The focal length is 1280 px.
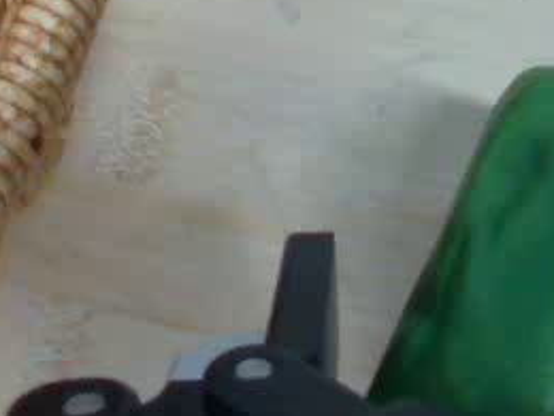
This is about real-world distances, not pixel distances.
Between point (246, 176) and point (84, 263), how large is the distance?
0.03 metres

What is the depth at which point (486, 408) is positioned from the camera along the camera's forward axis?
0.17 m

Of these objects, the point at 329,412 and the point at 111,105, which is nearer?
the point at 329,412

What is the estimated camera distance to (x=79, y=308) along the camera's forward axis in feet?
0.80

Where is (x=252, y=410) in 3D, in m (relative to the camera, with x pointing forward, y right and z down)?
(0.130, -0.002, 0.020)

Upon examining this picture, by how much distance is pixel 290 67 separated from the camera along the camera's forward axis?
25.1cm

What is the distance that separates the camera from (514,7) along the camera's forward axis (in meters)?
0.25

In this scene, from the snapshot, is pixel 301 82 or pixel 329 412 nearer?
pixel 329 412

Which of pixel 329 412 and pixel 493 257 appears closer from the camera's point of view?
pixel 329 412

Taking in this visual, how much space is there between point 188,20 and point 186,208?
38mm

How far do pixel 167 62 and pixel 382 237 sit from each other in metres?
0.06

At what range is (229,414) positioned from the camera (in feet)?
0.44

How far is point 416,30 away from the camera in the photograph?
0.820ft

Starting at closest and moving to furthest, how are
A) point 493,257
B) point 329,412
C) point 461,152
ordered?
1. point 329,412
2. point 493,257
3. point 461,152

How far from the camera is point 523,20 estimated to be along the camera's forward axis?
0.815 feet

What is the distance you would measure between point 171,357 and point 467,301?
7.7 cm

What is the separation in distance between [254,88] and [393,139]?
29 mm

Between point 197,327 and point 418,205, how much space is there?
0.152ft

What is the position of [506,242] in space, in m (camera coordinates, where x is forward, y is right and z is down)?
(0.178, 0.032, 0.005)

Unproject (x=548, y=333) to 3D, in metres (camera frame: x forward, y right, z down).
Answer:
(0.166, 0.035, 0.016)

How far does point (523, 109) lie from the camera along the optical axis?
187 millimetres

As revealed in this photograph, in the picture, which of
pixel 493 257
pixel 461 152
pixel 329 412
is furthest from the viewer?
pixel 461 152

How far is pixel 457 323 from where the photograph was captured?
177 mm
